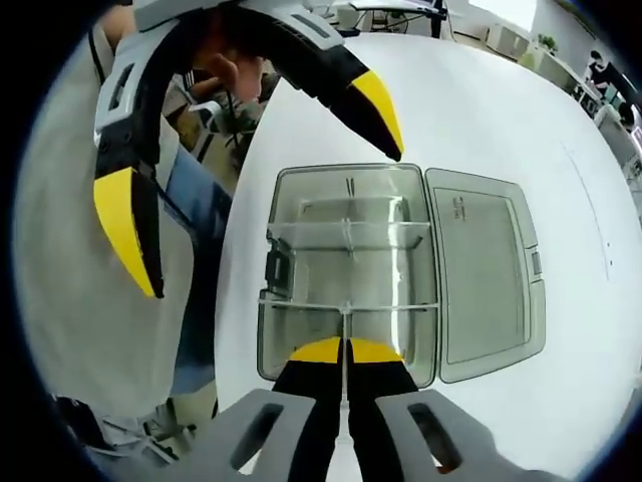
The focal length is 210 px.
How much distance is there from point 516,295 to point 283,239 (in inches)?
8.28

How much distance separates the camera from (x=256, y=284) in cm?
18.6

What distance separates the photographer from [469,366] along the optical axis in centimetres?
11.4

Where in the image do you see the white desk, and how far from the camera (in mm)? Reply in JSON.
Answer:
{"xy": [482, 121], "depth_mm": 221}

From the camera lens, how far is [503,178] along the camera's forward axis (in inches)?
7.42

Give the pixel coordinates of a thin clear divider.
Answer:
(345, 326)

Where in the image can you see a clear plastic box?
(347, 266)

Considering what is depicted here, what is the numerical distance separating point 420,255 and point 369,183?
75 mm

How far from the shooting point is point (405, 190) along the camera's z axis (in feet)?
0.573

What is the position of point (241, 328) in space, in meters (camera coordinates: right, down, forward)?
(-0.090, 0.079, 0.174)

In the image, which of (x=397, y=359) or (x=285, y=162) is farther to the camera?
(x=285, y=162)

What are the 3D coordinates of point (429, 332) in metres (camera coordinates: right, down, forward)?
(0.063, 0.059, 0.125)

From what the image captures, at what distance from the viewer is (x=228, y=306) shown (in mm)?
182

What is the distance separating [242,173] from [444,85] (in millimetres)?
361

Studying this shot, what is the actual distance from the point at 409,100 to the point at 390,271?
251 mm

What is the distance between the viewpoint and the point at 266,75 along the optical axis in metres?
0.742

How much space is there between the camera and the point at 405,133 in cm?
22.3

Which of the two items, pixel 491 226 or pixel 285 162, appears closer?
pixel 491 226

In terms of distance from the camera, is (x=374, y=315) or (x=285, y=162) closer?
(x=374, y=315)

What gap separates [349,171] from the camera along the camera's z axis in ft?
0.537
